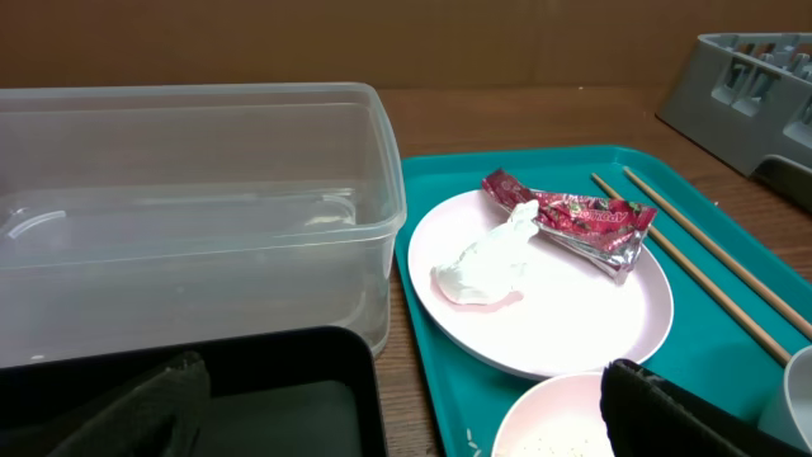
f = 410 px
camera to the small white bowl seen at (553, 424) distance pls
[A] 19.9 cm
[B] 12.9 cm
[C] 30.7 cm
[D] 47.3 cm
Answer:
[A]
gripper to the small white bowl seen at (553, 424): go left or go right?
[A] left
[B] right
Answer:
[B]
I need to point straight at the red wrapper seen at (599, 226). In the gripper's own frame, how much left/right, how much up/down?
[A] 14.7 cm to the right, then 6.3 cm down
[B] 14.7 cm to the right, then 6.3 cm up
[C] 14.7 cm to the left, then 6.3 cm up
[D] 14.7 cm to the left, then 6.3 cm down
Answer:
[A]
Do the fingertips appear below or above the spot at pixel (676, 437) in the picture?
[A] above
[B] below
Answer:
[A]
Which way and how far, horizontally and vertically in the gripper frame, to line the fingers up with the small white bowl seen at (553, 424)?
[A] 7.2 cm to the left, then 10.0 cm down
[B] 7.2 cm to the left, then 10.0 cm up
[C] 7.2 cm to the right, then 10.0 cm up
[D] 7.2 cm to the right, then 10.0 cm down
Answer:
[D]
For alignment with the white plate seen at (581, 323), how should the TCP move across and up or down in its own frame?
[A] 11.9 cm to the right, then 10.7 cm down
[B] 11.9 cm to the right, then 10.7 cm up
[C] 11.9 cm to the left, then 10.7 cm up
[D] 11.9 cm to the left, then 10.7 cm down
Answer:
[A]
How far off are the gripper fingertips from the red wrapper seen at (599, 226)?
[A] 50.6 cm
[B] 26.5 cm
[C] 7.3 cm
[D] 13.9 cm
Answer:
[B]
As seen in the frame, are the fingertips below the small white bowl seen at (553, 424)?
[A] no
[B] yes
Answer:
[A]
